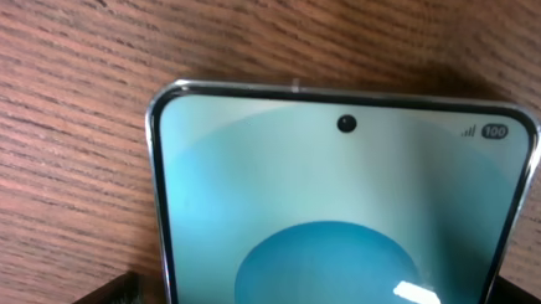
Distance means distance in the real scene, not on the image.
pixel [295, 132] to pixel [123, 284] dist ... 5 centimetres
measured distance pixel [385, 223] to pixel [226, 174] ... 3 centimetres
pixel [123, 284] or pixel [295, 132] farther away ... pixel [123, 284]
